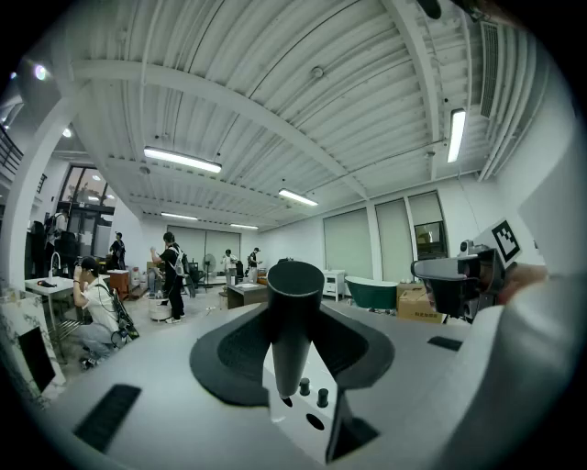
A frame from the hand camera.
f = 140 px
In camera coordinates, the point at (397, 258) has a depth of 2.90 m.
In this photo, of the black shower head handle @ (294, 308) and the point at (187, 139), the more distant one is the point at (187, 139).
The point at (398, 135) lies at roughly 1.47 m from the camera.
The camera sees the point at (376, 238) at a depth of 3.28 m.
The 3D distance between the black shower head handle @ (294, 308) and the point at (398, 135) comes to 2.65 m.
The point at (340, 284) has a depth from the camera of 3.59 m.
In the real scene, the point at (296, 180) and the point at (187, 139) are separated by 2.19 m, point to point.
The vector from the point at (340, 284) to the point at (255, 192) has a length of 3.34 m.
